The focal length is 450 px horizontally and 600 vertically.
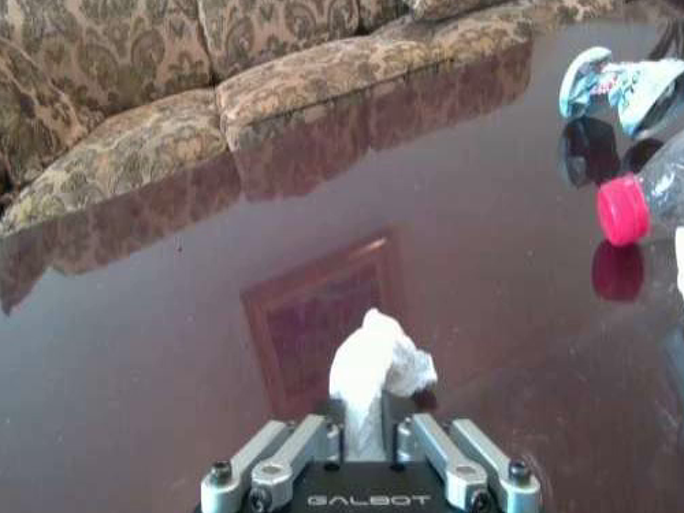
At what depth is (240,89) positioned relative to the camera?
119.6 centimetres

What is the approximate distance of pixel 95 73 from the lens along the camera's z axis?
1374 millimetres

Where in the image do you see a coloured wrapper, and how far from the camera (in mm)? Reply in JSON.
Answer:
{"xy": [621, 86], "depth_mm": 422}

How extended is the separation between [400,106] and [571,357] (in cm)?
43.1

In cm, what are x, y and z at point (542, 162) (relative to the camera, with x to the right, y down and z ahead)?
(18.4, -6.5, 41.5)

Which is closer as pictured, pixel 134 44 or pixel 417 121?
pixel 417 121

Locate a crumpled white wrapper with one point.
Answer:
(378, 365)

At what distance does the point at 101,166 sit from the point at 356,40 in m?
0.755

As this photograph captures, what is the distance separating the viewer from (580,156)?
1.332 ft

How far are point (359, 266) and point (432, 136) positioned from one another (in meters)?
0.225

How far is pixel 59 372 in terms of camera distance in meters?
0.323

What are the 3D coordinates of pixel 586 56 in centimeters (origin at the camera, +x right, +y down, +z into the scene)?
(24.3, -14.9, 45.0)

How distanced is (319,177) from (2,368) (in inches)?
12.49

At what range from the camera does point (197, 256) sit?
41.6 cm

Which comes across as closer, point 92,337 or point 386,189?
point 92,337

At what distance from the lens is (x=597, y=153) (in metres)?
0.405

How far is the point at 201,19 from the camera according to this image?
144.8cm

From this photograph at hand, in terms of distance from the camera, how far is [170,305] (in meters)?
0.360

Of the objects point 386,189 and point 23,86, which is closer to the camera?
point 386,189

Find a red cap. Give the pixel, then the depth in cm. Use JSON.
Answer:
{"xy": [621, 208], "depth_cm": 29.8}
